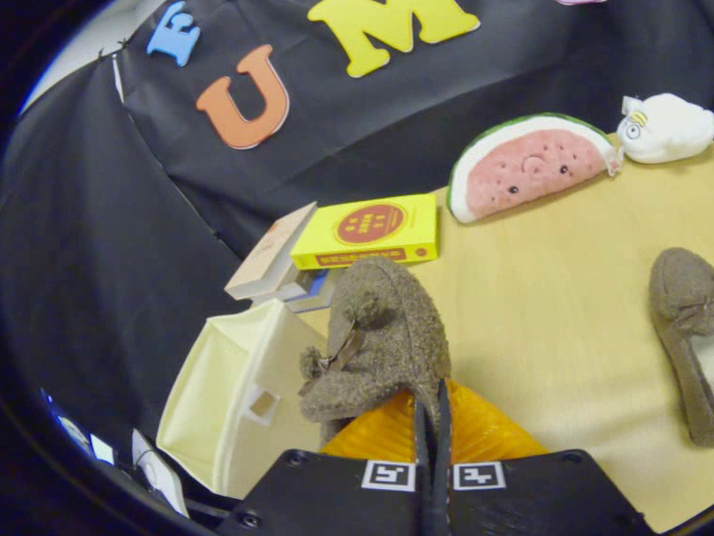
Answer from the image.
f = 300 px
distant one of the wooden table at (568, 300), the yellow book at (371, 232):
the yellow book
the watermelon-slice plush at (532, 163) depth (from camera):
38.3 centimeters
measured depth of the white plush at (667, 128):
22.6 centimeters
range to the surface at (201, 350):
38.6 centimeters
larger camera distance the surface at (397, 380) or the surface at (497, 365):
the surface at (497, 365)
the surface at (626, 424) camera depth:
15.2 centimeters
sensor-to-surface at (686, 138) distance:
20.8 centimeters
